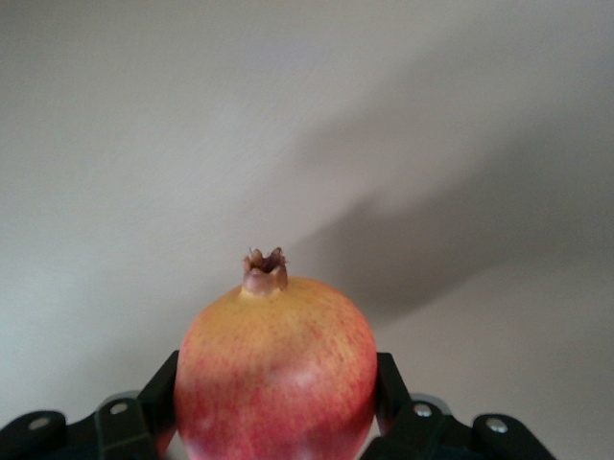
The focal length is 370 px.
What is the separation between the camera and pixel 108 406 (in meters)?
0.11

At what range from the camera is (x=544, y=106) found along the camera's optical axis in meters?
0.21

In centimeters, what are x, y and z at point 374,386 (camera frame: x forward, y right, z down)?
(13.2, 2.3, 5.6)

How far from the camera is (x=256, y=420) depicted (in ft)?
0.37

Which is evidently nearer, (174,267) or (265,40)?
(265,40)

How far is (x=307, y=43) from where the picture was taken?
0.21 metres

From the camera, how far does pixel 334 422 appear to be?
0.384 ft

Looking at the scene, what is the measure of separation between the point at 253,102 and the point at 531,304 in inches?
8.57

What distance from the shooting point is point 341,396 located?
0.388 feet

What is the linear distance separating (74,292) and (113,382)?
0.08m

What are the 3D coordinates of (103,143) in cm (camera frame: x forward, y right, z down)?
(24.6, -13.8, -5.9)

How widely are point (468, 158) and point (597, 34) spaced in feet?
0.29

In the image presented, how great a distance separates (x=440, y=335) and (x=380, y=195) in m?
0.10

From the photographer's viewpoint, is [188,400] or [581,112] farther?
[581,112]

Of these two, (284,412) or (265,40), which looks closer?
(284,412)

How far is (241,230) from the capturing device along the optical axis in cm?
25.0

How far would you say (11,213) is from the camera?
269 mm

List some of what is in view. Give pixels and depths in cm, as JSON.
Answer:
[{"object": "fruit", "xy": [276, 369], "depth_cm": 11.6}]
